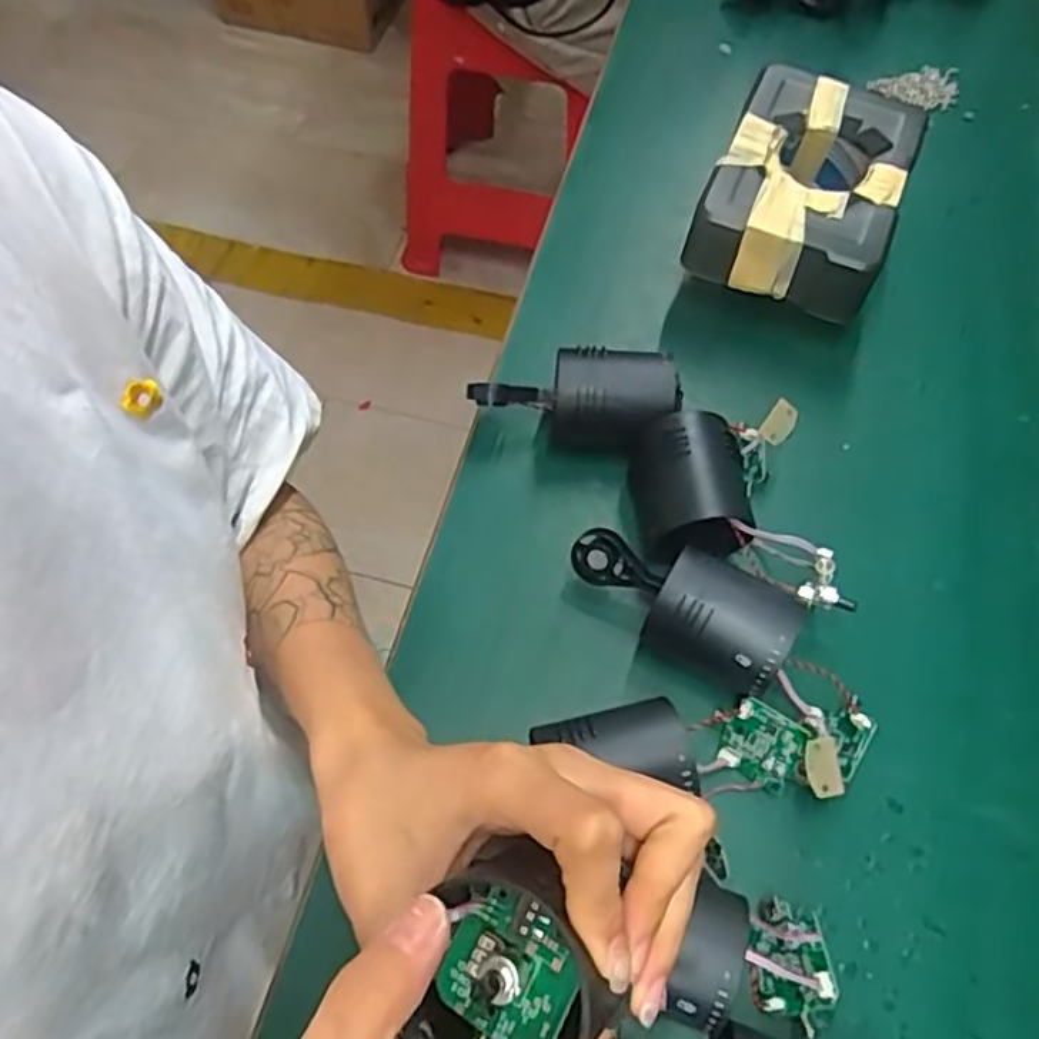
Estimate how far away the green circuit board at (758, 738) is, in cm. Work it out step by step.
Opposite edges: (720, 732), (802, 775)
Real size ≈ 4.4 cm
Apparent size = √((802 - 720)² + (775 - 732)²) = 93 px
Focal length ≈ 830 px
Depth = focal length × real size / apparent size = 830 × 4.4 / 93 = 39.3 cm
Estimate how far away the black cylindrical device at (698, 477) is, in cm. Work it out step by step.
Opposite edges: (671, 413), (671, 563)
Real size ≈ 7.9 cm
Apparent size = 563 - 413 = 150 px
Depth = focal length × real size / apparent size = 830 × 7.9 / 150 = 43.7 cm
